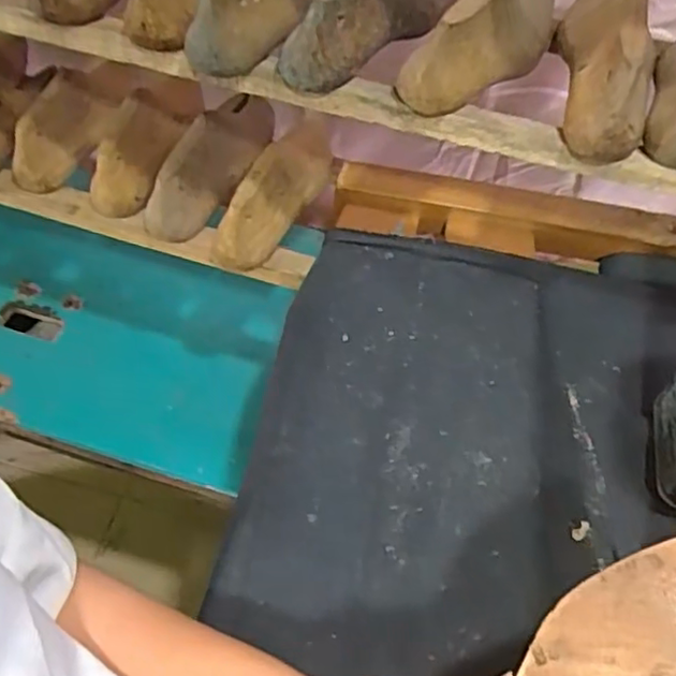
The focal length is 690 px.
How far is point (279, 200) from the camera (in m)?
0.676
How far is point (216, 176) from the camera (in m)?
0.685
